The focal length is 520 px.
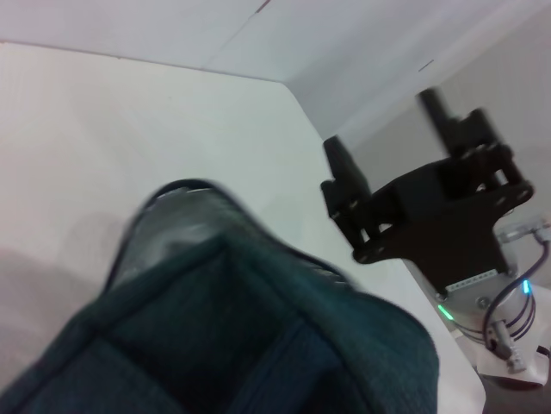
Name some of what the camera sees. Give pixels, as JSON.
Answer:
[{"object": "bag", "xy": [225, 346]}]

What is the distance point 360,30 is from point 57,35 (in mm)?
511

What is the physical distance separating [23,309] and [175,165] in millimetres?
237

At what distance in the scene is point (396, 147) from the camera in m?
1.696

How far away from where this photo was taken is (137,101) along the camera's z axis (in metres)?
0.545

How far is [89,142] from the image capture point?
0.458 meters

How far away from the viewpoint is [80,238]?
395 mm

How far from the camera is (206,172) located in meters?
0.570

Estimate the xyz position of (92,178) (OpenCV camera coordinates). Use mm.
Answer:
(-147, -25, 437)

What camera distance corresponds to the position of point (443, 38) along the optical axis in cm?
114.6

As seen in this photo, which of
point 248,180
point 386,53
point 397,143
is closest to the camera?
point 248,180

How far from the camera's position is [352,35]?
0.839m

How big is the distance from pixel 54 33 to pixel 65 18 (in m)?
0.020

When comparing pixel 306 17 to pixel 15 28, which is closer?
pixel 15 28

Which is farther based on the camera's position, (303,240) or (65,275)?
(303,240)

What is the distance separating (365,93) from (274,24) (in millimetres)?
582

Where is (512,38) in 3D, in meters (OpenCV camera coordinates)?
(0.688, -0.485, 1.501)

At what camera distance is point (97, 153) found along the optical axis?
0.459 meters
